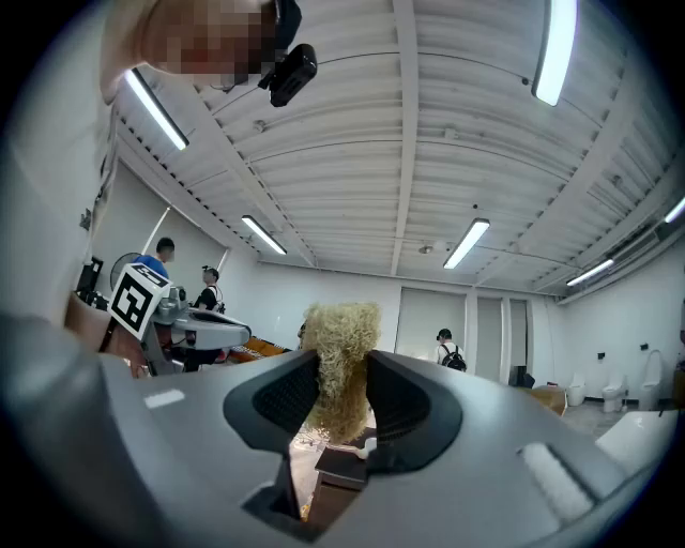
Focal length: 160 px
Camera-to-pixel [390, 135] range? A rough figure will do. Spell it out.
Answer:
One hundred nine centimetres
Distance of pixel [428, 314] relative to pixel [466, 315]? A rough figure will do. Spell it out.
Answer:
Eighty-five centimetres
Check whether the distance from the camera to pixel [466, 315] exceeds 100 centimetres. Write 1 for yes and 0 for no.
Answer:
1
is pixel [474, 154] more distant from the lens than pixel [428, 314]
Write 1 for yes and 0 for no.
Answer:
0
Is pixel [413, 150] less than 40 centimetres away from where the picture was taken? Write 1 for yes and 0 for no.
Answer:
0
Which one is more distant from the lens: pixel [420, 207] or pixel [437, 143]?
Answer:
Pixel [420, 207]
